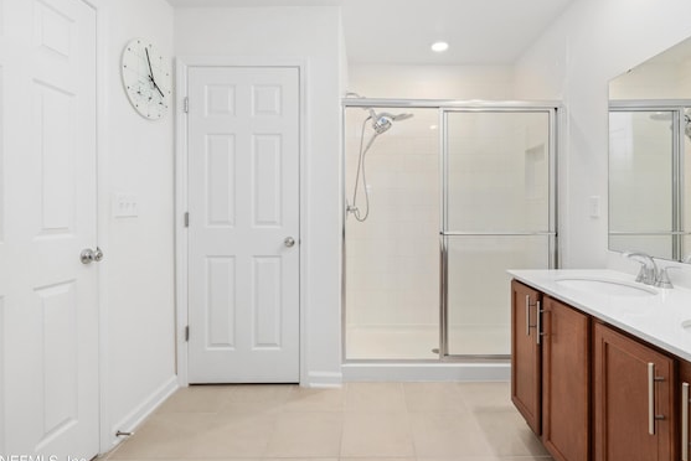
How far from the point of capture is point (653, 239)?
1975 mm

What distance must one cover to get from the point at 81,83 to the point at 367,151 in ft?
6.24

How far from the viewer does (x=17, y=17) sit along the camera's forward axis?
149 centimetres

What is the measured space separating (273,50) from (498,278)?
85.8 inches

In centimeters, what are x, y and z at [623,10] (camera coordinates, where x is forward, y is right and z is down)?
(215, 143, -113)

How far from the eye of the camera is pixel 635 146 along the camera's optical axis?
2.08 metres

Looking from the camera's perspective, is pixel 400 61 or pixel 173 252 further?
pixel 400 61

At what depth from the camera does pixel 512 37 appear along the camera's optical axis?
3210 millimetres

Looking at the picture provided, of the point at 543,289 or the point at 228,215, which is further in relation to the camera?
the point at 228,215

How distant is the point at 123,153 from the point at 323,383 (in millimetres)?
1809

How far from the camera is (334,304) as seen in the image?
2.76 meters

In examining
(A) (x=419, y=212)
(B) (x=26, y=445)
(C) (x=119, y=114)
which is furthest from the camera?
(A) (x=419, y=212)

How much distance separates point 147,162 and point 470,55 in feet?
9.01

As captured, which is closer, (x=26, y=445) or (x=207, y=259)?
(x=26, y=445)

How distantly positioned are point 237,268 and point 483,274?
169 centimetres

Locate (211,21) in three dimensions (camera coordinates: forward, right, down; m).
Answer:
(2.71, -0.87, -1.35)

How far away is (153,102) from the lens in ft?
7.92

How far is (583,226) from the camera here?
257 cm

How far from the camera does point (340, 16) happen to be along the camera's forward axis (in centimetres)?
274

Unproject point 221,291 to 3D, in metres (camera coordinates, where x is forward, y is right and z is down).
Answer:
(2.76, -0.81, 0.40)

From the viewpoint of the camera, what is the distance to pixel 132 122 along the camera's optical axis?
7.28 feet

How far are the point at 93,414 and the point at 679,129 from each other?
113 inches

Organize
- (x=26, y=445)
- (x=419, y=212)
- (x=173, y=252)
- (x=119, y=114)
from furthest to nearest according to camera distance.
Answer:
(x=419, y=212) → (x=173, y=252) → (x=119, y=114) → (x=26, y=445)
